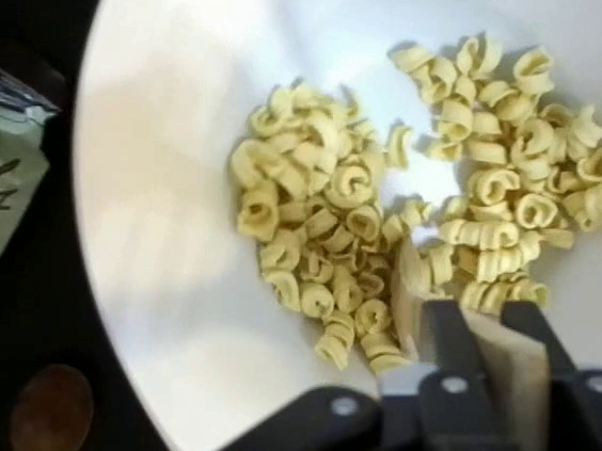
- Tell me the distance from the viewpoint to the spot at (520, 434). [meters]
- 0.131 meters
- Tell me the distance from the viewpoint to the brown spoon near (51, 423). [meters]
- 0.431 meters
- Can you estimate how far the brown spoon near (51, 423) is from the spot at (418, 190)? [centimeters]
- 23.8 centimeters
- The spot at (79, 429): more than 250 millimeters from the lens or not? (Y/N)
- Y
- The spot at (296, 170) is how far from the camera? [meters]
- 0.349 meters
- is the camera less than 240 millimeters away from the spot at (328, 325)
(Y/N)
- N
